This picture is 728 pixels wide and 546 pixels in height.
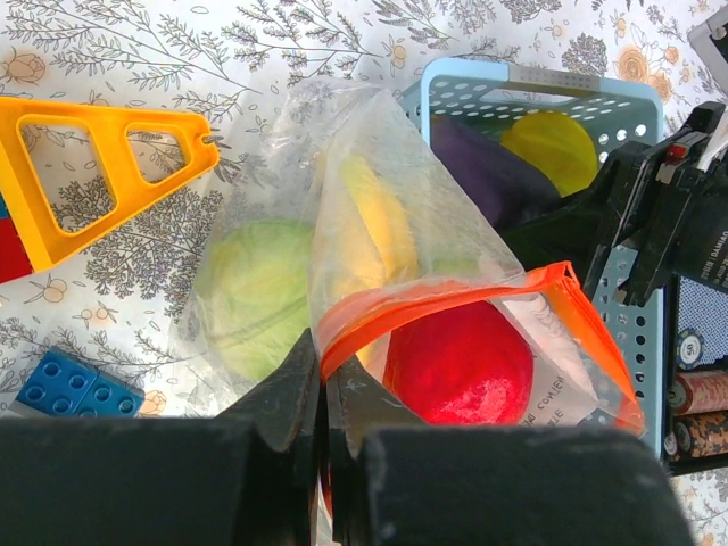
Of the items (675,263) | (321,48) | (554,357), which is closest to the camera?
(554,357)

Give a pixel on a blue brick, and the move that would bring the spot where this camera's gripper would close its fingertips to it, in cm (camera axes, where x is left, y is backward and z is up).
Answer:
(79, 388), offset (15.6, -12.6, -4.8)

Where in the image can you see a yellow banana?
(375, 228)

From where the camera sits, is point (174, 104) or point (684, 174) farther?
point (174, 104)

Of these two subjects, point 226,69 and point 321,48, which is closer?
point 226,69

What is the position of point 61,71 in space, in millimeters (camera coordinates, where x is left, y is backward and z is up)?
(184, -285, 123)

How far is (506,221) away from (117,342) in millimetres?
275

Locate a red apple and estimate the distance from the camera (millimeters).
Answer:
[458, 364], 202 millimeters

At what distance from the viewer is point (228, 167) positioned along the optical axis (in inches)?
12.94

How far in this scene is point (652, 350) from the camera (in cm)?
38.8

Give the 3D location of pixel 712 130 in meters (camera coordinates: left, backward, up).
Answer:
(-0.182, -0.267, 0.075)

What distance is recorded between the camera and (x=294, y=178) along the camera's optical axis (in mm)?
340

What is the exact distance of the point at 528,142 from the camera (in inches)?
15.20

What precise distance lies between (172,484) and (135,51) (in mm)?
340

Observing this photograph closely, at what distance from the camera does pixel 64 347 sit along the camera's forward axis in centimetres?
28.9

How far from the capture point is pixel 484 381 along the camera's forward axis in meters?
0.20

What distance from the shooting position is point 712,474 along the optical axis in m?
0.56

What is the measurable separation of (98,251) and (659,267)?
327mm

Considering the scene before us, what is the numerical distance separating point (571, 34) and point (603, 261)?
0.28 metres

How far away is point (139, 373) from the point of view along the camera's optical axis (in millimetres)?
309
